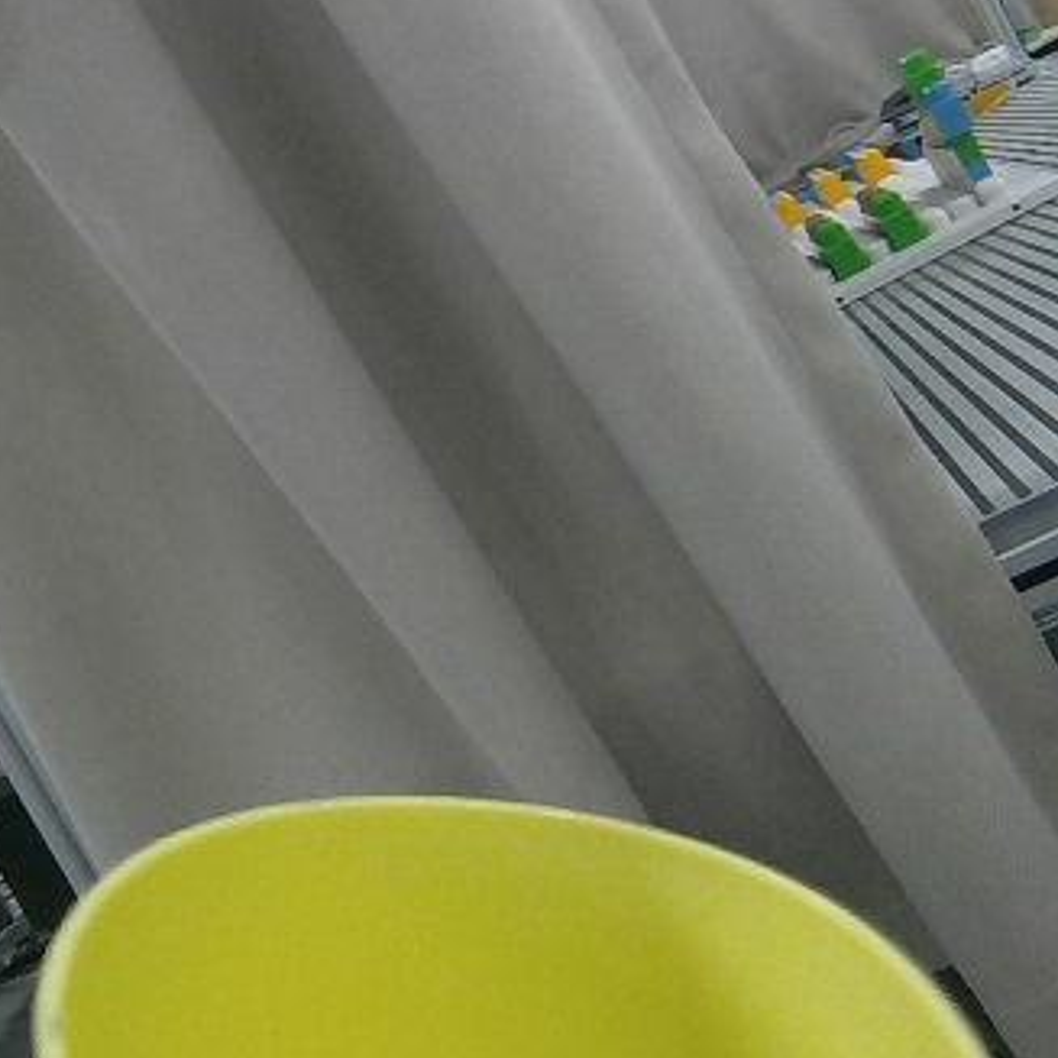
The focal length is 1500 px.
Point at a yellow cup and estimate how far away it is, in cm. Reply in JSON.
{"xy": [655, 1036], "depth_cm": 16.3}
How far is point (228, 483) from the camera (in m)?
0.910
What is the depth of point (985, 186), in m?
1.565
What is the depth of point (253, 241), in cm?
79.5
